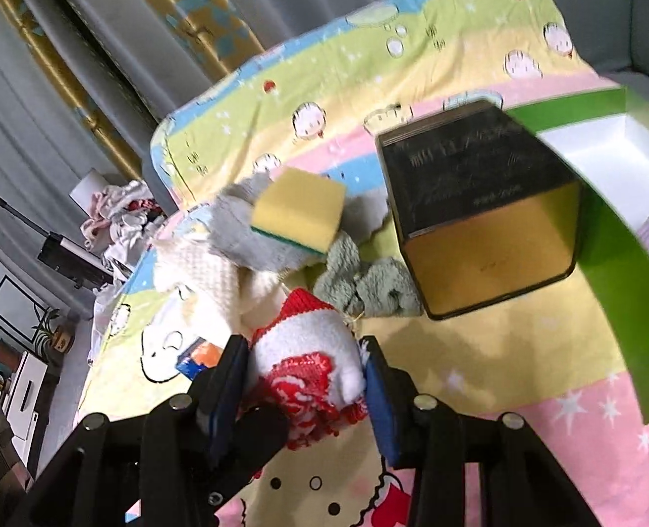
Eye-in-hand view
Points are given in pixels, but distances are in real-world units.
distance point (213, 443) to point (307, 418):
41 mm.
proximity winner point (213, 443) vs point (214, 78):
Point (213, 443).
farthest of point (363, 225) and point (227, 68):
Point (227, 68).
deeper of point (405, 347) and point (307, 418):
Point (405, 347).
